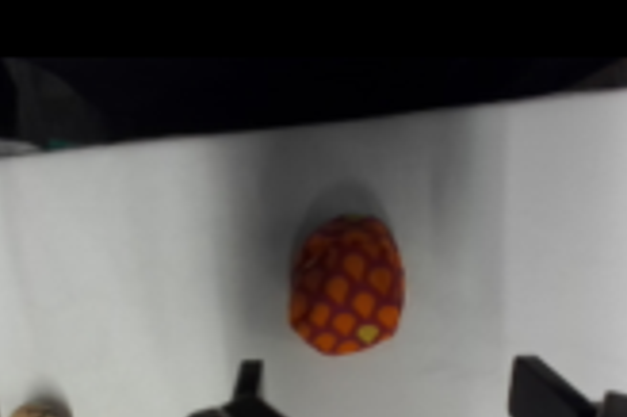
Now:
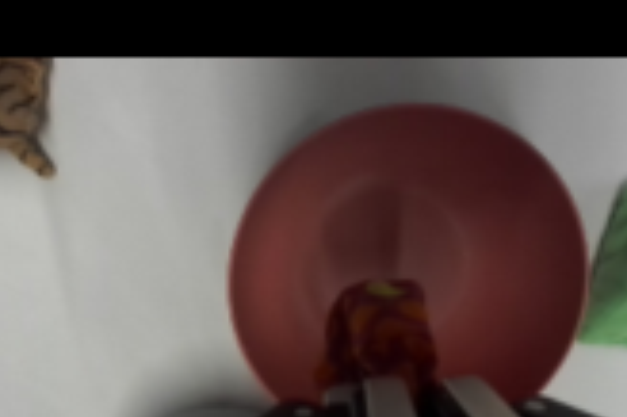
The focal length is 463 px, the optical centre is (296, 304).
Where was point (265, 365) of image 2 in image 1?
out of view
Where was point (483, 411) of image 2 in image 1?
on the gripper
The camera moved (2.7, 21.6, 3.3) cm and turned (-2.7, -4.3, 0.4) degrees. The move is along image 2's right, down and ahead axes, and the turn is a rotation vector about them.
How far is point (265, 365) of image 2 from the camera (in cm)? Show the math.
Same point in image 1: out of view, so can't triangulate
Depth ≈ 24.6 cm
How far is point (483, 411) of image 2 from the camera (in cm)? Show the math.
Same point in image 1: it moves with the camera, so can't triangulate
Depth ≈ 10.1 cm
